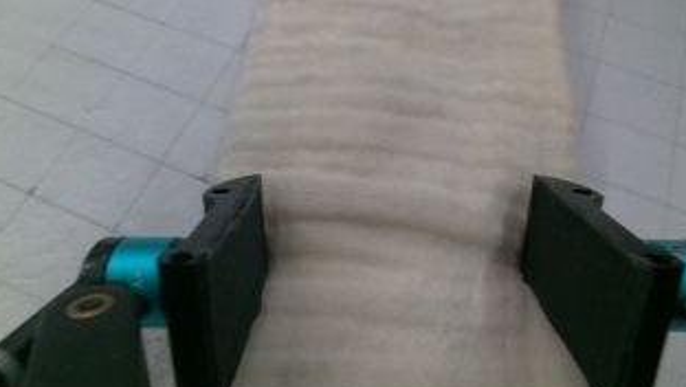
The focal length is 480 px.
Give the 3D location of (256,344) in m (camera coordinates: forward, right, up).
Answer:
(0.085, -0.015, -0.027)

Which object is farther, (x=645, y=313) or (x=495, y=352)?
(x=495, y=352)

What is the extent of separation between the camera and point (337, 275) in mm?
91

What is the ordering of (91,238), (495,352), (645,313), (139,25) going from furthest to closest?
(139,25), (91,238), (495,352), (645,313)

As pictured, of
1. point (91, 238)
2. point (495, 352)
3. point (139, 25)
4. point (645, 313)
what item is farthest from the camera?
point (139, 25)

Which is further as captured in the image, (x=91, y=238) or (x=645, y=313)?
(x=91, y=238)

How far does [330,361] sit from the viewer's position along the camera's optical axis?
0.275ft

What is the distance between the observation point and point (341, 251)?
0.303 feet

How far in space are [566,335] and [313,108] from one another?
0.07 meters

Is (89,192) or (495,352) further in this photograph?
(89,192)

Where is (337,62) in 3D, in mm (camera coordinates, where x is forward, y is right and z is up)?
(113, -1, 31)

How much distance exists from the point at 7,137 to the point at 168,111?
4.0 centimetres

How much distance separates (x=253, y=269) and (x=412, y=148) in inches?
1.63

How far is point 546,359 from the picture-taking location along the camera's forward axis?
8.6 cm

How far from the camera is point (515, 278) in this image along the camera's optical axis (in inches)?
3.60

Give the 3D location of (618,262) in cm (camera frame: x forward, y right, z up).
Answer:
(6.7, 3.9, -1.0)

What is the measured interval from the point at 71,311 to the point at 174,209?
50 millimetres

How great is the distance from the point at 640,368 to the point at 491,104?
0.06 m

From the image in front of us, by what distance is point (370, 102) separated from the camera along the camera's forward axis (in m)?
0.11

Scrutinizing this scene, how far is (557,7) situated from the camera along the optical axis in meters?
0.13

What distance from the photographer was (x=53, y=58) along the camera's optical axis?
131mm

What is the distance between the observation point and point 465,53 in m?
0.12

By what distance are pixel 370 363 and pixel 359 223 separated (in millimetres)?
26
